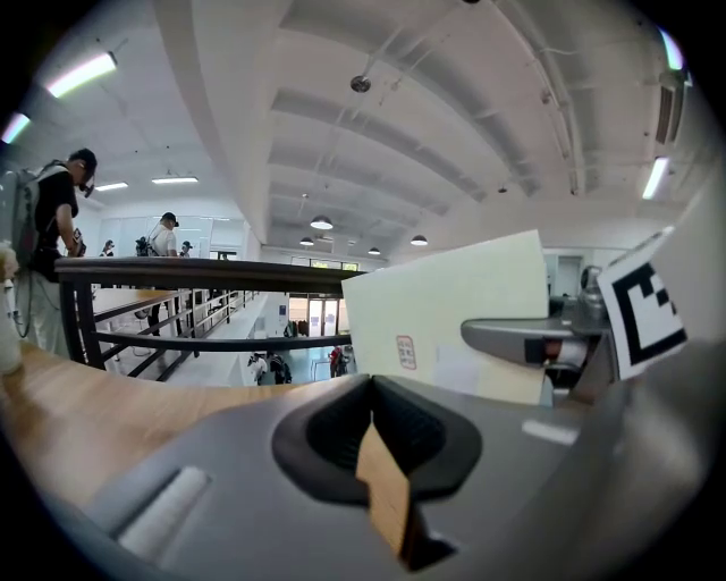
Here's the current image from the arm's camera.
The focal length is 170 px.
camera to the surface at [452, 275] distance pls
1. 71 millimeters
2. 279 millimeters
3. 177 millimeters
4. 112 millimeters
3.
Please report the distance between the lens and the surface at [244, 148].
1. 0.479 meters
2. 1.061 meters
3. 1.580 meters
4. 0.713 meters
3.
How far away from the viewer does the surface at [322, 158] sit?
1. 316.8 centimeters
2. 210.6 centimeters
1.
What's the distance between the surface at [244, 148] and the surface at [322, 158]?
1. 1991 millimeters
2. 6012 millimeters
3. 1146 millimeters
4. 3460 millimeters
1.
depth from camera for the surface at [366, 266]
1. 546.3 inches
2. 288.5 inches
2.
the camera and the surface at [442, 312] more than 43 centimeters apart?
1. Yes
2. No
2.
